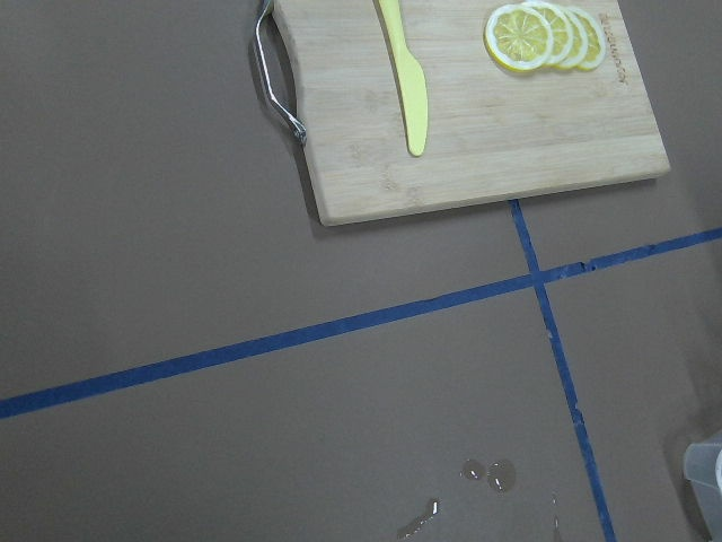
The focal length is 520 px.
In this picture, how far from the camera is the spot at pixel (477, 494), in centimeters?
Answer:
36 centimeters
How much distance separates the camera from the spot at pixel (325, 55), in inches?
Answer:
15 inches
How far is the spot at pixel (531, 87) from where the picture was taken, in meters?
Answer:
0.43 meters
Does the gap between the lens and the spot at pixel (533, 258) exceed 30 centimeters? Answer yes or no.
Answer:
Yes
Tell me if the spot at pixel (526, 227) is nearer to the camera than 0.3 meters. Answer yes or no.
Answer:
No
